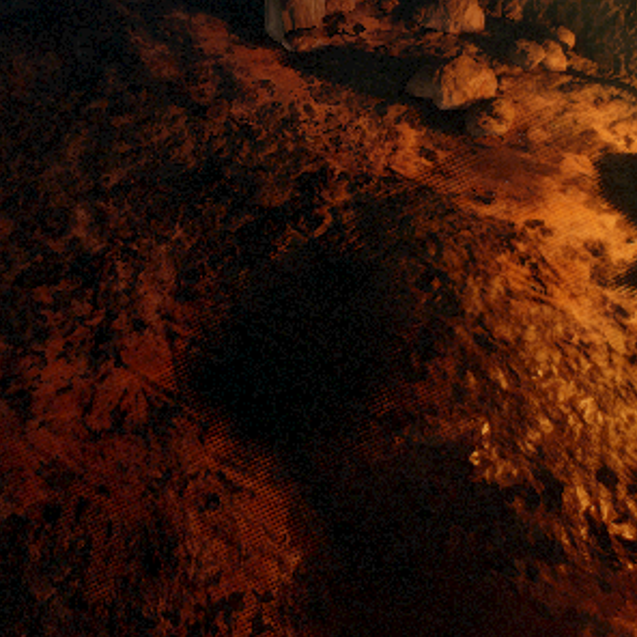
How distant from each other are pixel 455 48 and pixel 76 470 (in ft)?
9.83

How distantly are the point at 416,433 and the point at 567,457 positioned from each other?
1.60 feet

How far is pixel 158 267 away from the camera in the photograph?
2.85m

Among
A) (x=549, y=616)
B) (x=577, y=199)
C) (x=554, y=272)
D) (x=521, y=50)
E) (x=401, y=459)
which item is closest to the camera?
(x=549, y=616)

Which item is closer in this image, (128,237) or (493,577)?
(493,577)

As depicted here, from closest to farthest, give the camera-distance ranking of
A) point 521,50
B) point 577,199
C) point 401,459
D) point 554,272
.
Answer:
point 401,459 → point 554,272 → point 577,199 → point 521,50

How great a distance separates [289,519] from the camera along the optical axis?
2240 millimetres

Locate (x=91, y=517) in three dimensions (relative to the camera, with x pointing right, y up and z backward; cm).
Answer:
(-72, -61, -226)

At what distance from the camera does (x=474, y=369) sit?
2.46 meters

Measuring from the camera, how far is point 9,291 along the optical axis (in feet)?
8.71

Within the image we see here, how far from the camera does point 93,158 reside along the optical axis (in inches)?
123

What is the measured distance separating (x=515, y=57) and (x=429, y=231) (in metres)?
1.54

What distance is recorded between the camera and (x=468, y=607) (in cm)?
212

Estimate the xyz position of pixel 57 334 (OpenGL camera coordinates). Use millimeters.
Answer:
(-1000, -47, -2617)

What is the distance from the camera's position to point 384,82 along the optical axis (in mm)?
3622

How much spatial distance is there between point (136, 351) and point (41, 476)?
54 cm

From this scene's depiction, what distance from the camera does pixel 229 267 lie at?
2.86 metres

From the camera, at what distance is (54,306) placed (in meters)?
2.68

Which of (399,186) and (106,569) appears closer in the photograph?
(106,569)

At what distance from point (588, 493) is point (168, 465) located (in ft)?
4.39

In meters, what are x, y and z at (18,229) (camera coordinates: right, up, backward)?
(-1.28, 0.39, -2.85)

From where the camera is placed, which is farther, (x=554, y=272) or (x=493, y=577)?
(x=554, y=272)

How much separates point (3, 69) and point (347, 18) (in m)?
2.01
